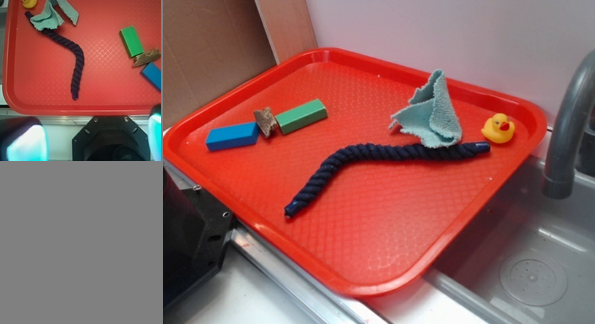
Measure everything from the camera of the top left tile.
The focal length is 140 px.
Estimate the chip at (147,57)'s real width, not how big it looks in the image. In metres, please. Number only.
0.024
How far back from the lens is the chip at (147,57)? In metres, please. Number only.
0.284
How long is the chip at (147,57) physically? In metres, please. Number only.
0.057
